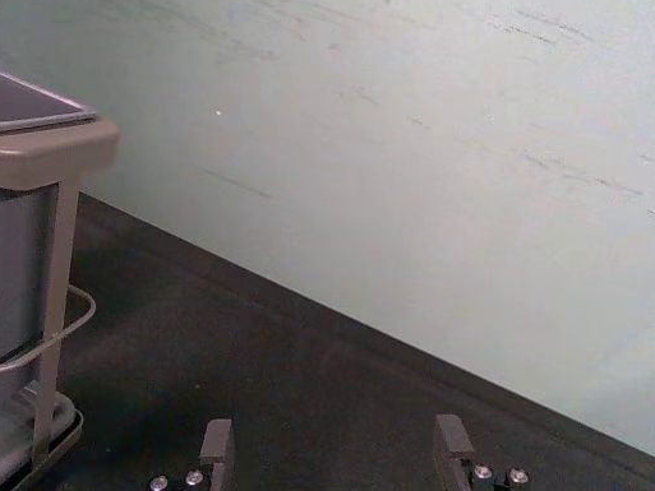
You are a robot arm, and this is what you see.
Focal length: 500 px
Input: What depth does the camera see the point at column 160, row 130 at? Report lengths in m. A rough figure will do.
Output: 0.74 m
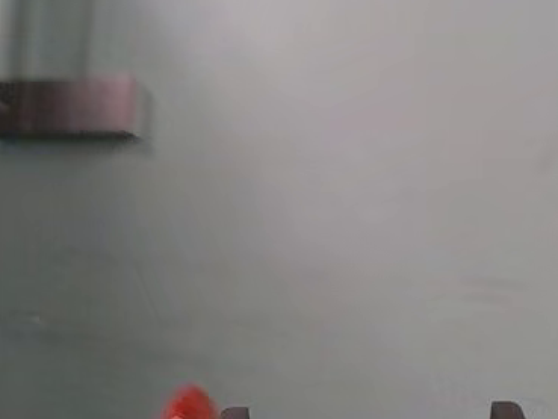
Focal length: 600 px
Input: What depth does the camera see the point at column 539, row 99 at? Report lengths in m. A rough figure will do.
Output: 0.75 m
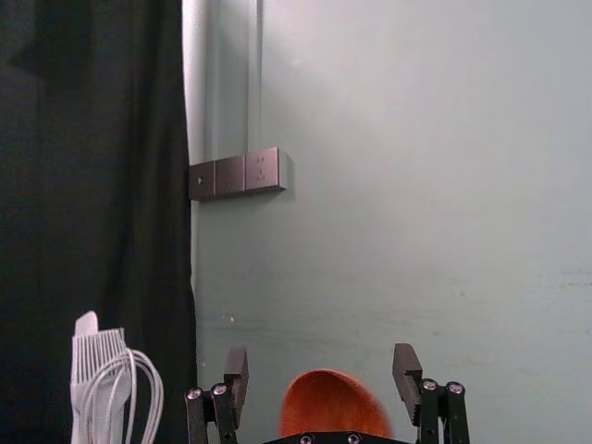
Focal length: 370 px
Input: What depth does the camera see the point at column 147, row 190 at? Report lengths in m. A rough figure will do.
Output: 0.86 m
